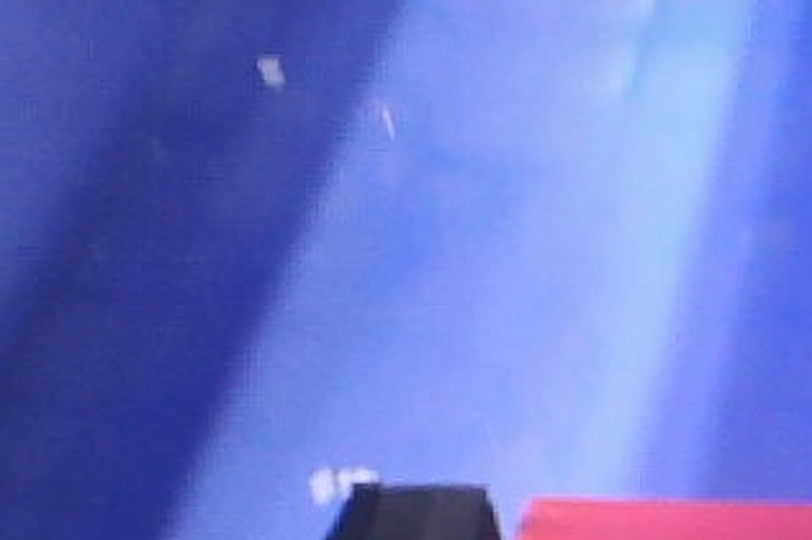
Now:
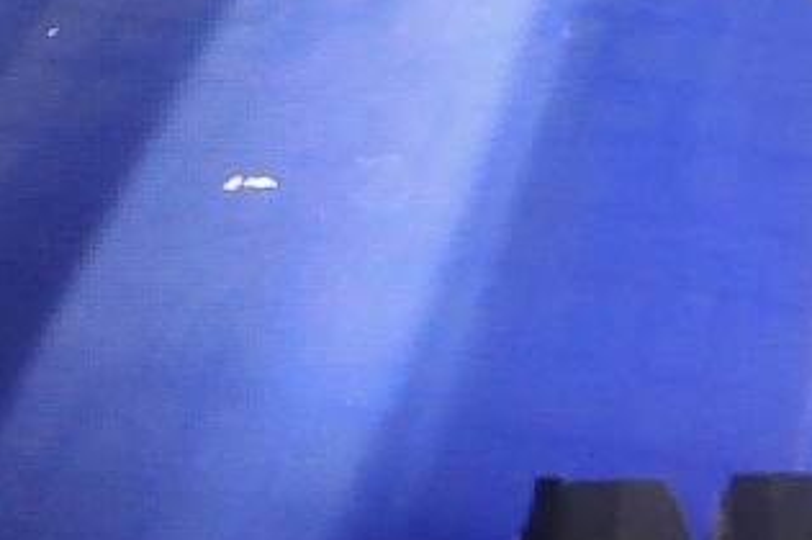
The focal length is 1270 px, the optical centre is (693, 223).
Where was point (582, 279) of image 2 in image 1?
out of view
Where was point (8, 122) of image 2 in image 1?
[51, 397]
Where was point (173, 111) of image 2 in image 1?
[251, 376]
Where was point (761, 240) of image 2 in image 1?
out of view
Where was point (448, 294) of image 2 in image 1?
out of view
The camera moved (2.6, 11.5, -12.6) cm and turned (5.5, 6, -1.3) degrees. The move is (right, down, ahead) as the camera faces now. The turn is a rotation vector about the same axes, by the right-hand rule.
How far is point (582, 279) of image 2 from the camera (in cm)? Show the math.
Match in image 1: out of view, so can't triangulate
Depth by eye ≈ 42.8 cm
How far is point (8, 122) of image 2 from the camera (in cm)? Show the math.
Match in image 1: (51, 397)
Lens distortion: small
Corrected for the turn = (51, 397) rotated by (-5.5, -6, 1.3) degrees = (-146, 521)
Shift in y = 521 − 122 = 399 px
Pixels from centre = 521 − 223 = 298 px
Depth = (focal length × move down − pixels from centre × move ahead) ÷ shift = (1270 × 11.5 − 298 × (-12.6)) ÷ 399 = (14605 − (-3754.8)) ÷ 399 = 18359.8 ÷ 399 = 46.0 cm
